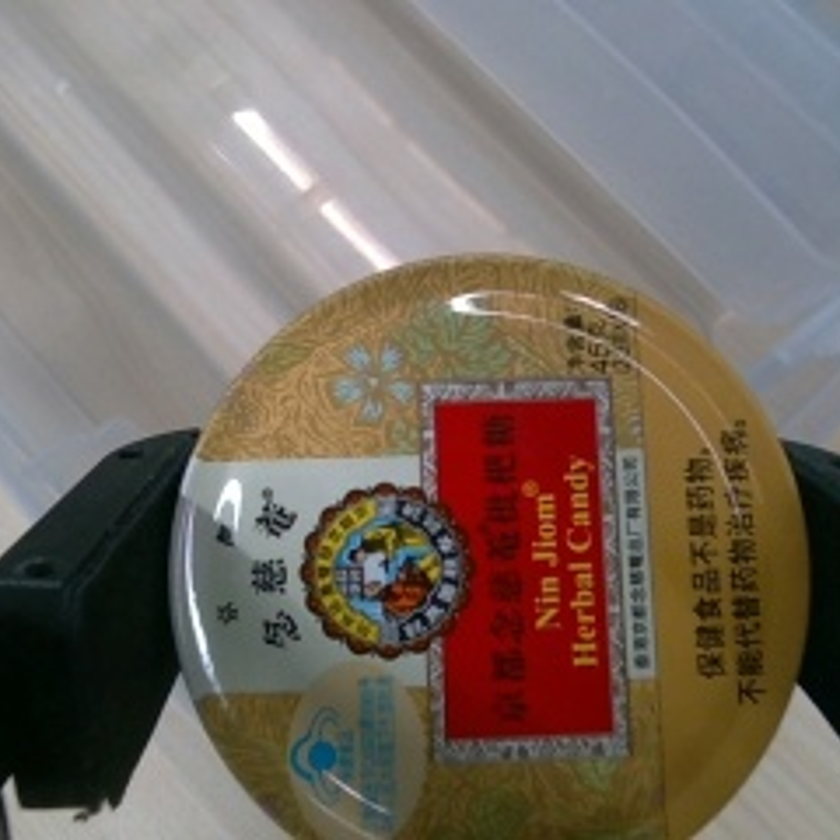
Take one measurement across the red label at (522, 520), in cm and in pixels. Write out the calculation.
Physical size: about 3.1 cm
Endpoints: (518, 402), (530, 738)
Apparent size = sqrt((530 - 518)^2 + (738 - 402)^2) = 336 px
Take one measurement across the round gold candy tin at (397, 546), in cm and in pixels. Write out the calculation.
Physical size: about 6.0 cm
Endpoints: (176, 546), (803, 546)
Apparent size = 803 - 176 = 627 px
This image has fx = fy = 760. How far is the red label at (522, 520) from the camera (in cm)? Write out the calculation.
Distance = focal length * physical size / apparent size = 760 * 3.1 / 336 = 7.0 cm
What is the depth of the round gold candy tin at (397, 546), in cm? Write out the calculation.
Distance = focal length * physical size / apparent size = 760 * 6.0 / 627 = 7.3 cm
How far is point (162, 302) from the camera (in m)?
0.254
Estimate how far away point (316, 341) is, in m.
0.074
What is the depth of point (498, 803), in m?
0.070
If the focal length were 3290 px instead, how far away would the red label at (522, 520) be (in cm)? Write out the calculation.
Distance = focal length * physical size / apparent size = 3290 * 3.1 / 336 = 30.4 cm
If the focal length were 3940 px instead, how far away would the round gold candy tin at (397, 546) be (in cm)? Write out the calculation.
Distance = focal length * physical size / apparent size = 3940 * 6.0 / 627 = 37.7 cm
